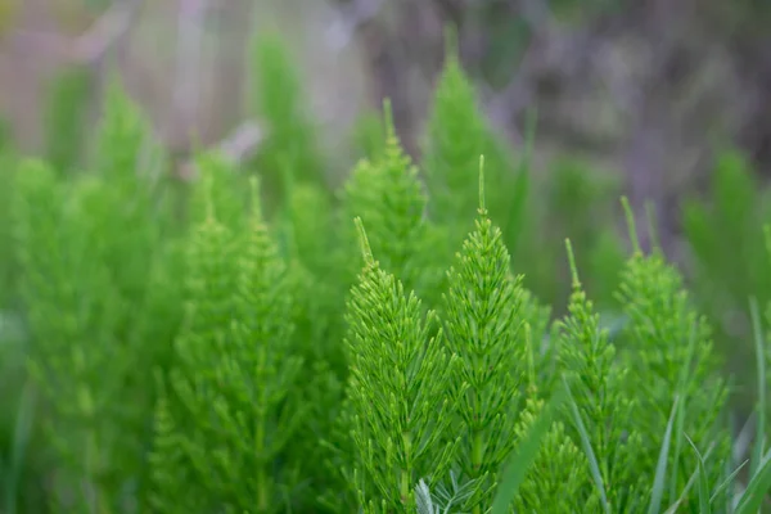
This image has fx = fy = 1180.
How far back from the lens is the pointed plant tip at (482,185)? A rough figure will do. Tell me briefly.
About 82 centimetres.
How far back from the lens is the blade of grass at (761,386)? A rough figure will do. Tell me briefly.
Maybe 97 centimetres.
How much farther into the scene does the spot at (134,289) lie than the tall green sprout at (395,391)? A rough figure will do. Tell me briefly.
Something like 56 centimetres.
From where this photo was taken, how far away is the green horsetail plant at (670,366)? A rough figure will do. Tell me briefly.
Maybe 98 centimetres.
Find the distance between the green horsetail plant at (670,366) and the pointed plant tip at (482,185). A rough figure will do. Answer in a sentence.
My estimate is 27 centimetres.
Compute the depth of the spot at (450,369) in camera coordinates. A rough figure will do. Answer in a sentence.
Its depth is about 85 centimetres.
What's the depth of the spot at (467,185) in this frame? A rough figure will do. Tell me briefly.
About 133 centimetres.
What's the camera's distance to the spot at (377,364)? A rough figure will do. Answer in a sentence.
It's roughly 85 centimetres from the lens.
